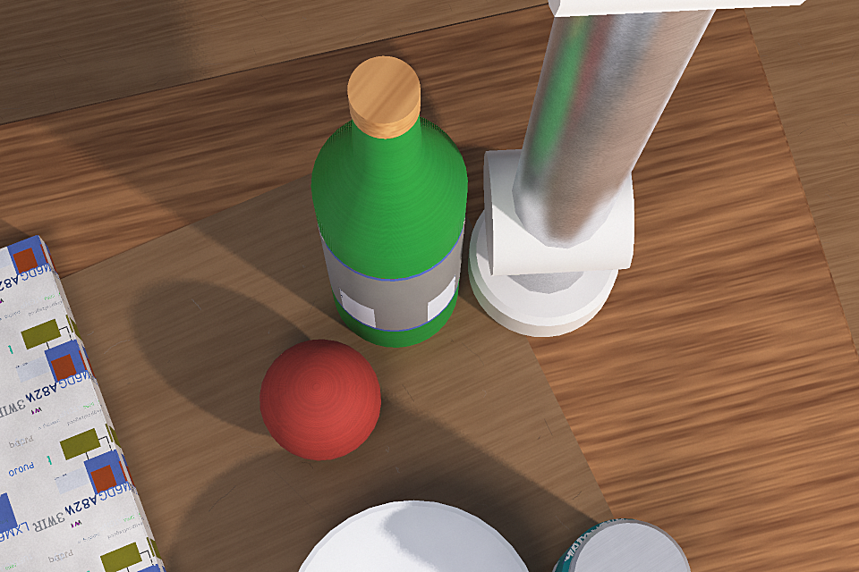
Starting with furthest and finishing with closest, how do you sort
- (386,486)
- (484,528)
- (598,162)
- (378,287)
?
1. (386,486)
2. (484,528)
3. (378,287)
4. (598,162)

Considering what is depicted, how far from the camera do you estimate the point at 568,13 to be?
0.439 meters

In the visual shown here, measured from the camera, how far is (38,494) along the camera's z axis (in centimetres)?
84.5

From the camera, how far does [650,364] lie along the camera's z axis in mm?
893

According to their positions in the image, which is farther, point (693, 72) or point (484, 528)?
point (693, 72)

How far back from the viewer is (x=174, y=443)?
2.880 ft

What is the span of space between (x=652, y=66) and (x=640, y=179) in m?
0.421

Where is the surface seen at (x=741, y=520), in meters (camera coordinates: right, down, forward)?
(0.181, 0.136, 0.869)

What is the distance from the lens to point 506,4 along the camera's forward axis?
1711 mm

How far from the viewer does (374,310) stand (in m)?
0.815

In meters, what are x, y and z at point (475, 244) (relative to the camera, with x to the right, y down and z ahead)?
(0.027, -0.024, 0.876)

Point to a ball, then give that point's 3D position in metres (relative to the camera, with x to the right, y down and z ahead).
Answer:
(320, 399), at (-0.059, 0.062, 0.816)

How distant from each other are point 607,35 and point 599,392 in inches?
16.82

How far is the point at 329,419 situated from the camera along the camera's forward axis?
2.683ft

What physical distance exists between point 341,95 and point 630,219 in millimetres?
246

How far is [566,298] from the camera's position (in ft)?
2.844

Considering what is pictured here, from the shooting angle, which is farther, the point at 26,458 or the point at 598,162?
the point at 26,458

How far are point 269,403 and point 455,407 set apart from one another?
11.8 centimetres
